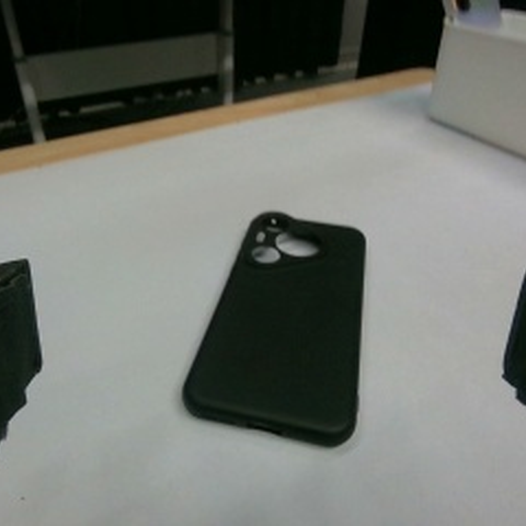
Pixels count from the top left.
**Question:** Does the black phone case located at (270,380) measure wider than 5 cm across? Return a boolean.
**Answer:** true

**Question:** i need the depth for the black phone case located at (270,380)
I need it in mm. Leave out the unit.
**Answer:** 219

